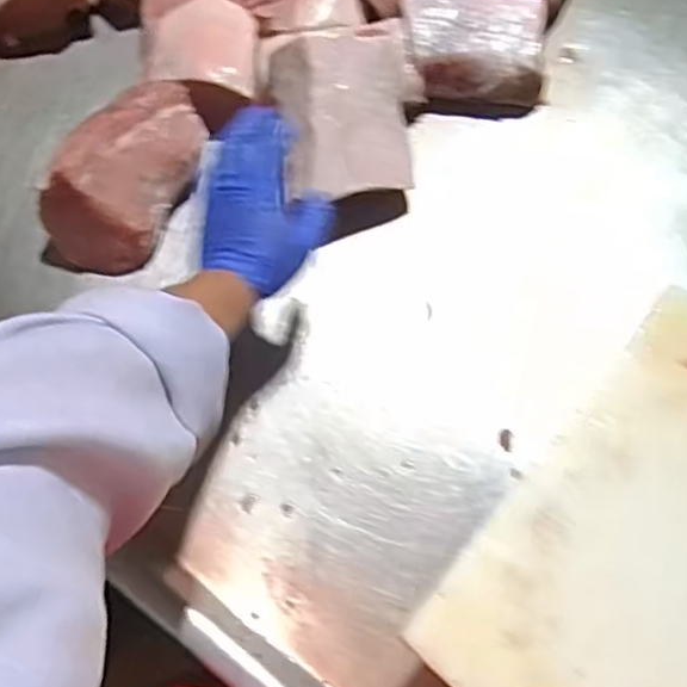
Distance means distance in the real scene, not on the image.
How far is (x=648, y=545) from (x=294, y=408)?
1.058ft

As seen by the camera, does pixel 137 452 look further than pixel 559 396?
No

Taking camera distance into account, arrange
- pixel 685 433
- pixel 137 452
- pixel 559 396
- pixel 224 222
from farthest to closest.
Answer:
pixel 559 396
pixel 224 222
pixel 685 433
pixel 137 452

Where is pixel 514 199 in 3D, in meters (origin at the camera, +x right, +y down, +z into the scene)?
(0.176, -0.148, 0.768)

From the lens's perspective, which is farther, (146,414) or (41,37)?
(41,37)

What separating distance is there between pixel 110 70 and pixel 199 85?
14.2cm

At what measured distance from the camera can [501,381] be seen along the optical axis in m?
0.674

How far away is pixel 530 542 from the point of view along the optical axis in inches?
17.86

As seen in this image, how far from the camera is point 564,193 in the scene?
2.523ft

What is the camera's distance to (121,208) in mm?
692

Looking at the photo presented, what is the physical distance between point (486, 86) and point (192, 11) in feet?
1.014

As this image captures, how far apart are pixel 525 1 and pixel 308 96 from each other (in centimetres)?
27.1

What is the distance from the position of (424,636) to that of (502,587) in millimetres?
53

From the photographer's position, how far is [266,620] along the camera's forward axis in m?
0.609

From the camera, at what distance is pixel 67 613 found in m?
0.235

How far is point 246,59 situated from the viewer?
0.757 m

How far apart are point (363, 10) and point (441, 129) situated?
15.1 centimetres

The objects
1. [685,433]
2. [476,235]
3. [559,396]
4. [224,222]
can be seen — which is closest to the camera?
[685,433]

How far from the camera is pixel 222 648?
58.9 centimetres

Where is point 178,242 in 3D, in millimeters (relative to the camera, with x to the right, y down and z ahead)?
(-162, -99, 739)

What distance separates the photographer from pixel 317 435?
0.668 meters

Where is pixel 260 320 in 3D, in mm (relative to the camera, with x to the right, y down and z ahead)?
(-77, -22, 704)

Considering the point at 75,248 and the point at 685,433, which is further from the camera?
the point at 75,248
